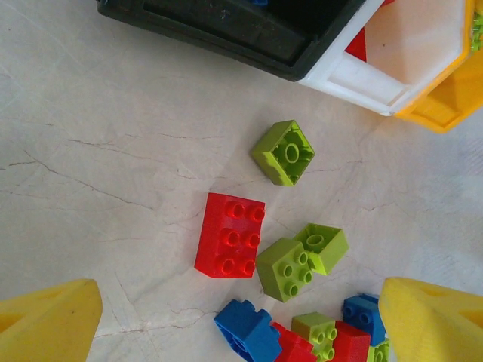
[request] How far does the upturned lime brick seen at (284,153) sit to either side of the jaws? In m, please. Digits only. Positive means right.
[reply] 0.031
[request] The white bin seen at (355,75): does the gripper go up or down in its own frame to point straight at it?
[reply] up
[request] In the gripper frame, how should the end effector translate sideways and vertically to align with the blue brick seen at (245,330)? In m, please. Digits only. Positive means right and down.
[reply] 0.004, 0.083
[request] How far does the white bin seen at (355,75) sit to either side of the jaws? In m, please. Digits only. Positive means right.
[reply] 0.081
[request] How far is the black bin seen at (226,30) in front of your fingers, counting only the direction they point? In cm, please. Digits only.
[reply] 9.6
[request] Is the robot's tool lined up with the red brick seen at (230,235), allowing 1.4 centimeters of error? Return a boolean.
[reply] False
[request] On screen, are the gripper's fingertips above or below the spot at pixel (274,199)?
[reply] Below
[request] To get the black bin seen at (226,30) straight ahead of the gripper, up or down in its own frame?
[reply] up
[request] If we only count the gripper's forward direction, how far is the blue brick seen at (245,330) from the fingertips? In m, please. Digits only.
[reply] 0.050
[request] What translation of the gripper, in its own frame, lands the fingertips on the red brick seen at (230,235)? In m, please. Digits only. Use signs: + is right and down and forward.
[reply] -0.004, 0.031, 0.073
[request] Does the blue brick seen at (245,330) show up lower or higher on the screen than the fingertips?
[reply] Lower
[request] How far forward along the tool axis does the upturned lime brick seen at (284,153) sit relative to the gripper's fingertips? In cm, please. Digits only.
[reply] 11.4
